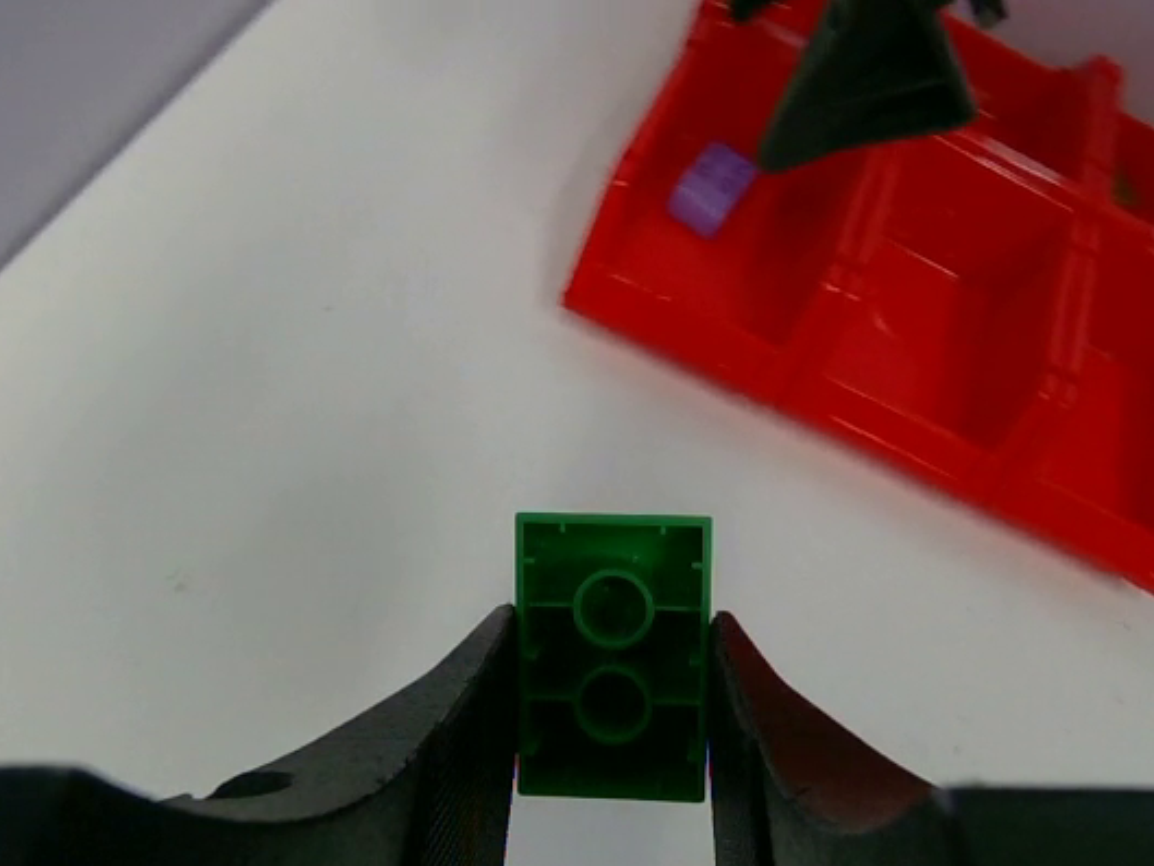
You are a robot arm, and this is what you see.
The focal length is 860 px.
Prompt: Is the purple brick @ x=723, y=175 too broad to fit between fingers with a 10 millimetres opening?
A) No
B) Yes
Response: B

Prompt: which direction in depth does the smooth green plastic brick @ x=611, y=585 travel to get to the purple brick @ x=723, y=175: farther from the camera or closer to it?
A) closer
B) farther
Response: B

Prompt: Which direction in the image, down or up, should the smooth green plastic brick @ x=611, y=585 be moved toward the purple brick @ x=723, y=175?
A) down
B) up
Response: B

